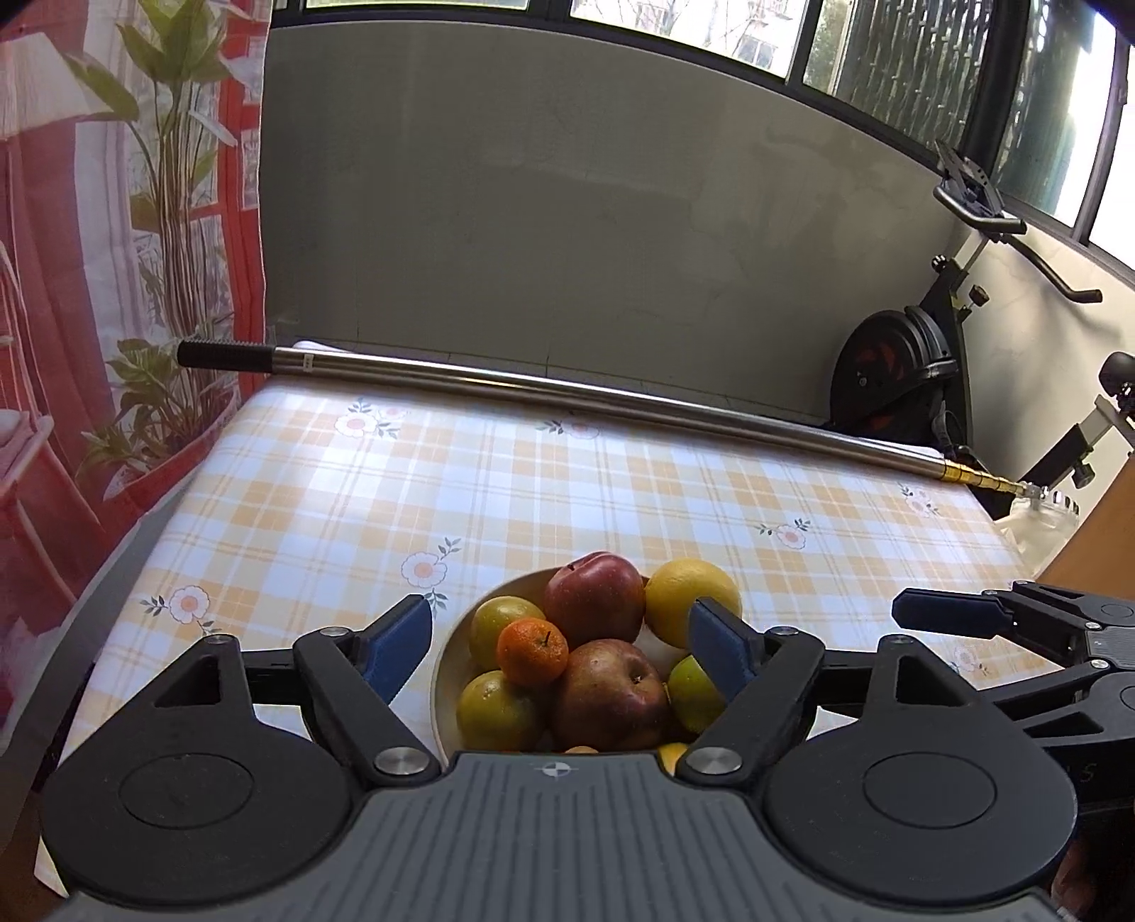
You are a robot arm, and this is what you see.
**Determine the 3D coordinates of the yellow lemon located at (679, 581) in the camera frame, defined as x right, y down, z forward, and express them in meters.**
[0.068, 0.056, 0.285]

